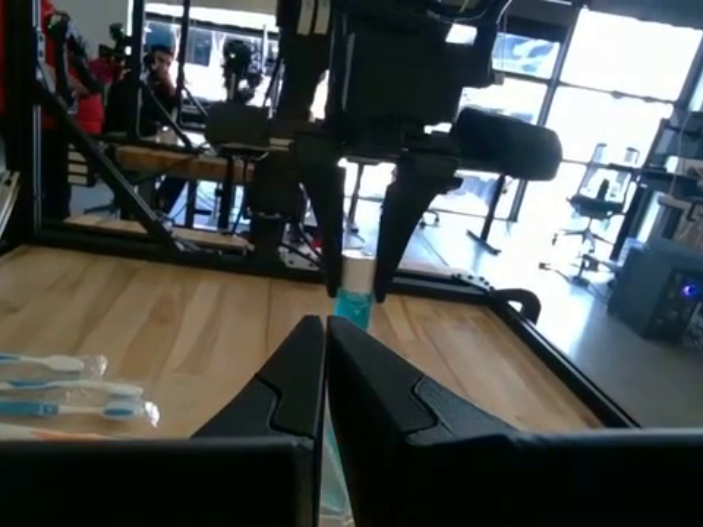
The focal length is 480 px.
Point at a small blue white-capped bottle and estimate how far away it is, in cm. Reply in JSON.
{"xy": [356, 292], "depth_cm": 26.6}
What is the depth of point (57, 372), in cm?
42.3
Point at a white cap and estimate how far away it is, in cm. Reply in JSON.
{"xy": [356, 258], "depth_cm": 26.5}
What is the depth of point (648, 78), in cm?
401.1
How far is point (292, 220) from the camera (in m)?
0.723
